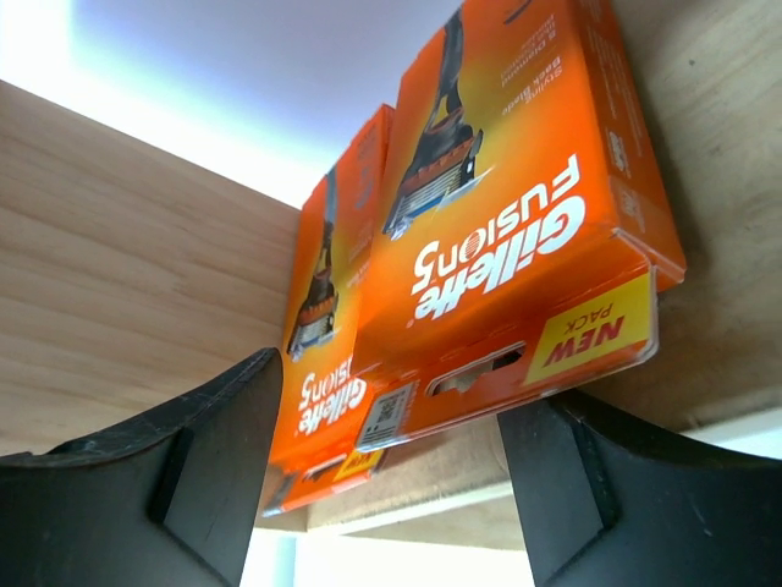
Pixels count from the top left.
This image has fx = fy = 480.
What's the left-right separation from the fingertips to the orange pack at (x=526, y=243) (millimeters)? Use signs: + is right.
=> 35
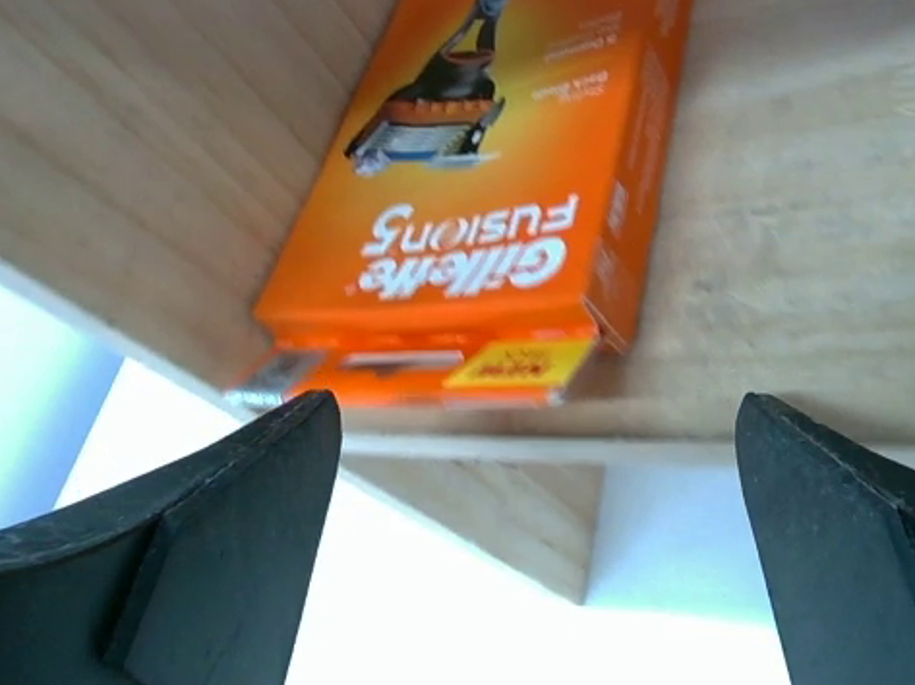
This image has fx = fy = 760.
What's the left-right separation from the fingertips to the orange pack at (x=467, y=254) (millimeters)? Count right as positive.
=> -14
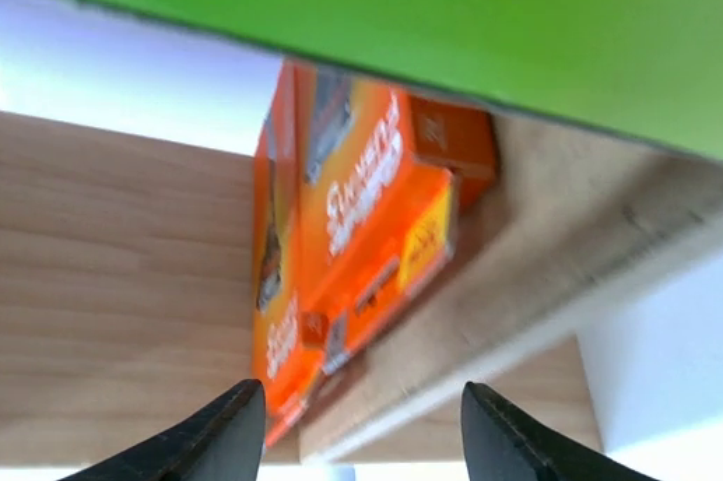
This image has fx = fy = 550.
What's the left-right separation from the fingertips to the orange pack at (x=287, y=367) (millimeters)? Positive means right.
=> -30
